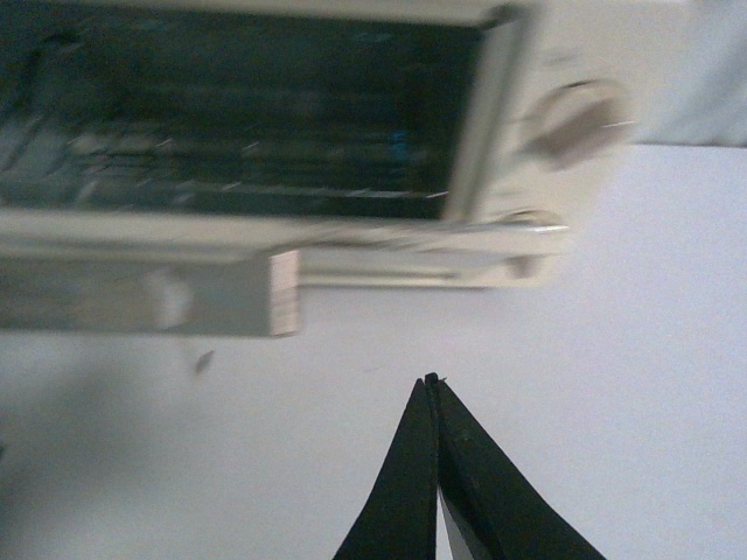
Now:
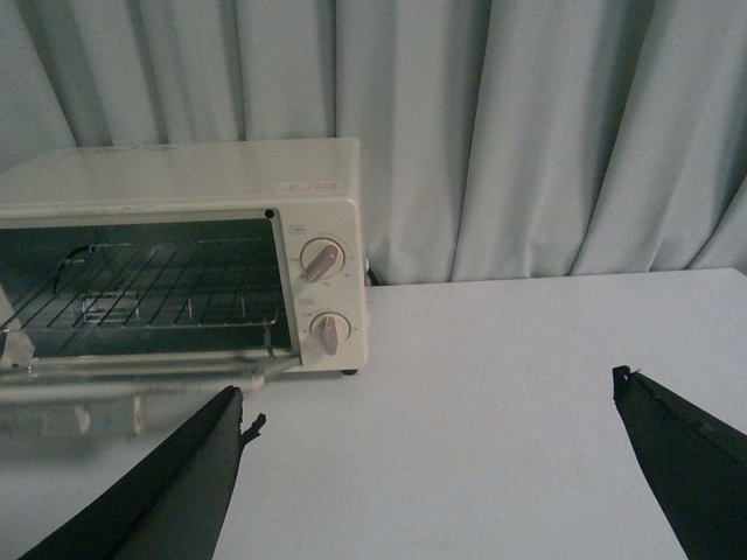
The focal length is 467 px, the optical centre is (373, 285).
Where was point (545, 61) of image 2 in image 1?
out of view
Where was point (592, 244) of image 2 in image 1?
out of view
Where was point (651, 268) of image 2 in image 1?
out of view
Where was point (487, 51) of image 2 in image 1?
out of view
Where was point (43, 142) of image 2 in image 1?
out of view
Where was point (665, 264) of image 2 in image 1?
out of view
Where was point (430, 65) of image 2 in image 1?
out of view
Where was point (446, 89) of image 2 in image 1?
out of view
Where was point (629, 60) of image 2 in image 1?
out of view
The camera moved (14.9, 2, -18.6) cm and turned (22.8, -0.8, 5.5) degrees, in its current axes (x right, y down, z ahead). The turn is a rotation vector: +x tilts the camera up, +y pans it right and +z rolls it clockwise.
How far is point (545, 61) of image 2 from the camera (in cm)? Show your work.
Match in image 1: out of view, so can't triangulate
Depth by eye ≈ 47.0 cm
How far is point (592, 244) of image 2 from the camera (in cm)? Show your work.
Match in image 1: out of view, so can't triangulate
Depth by eye ≈ 60.2 cm
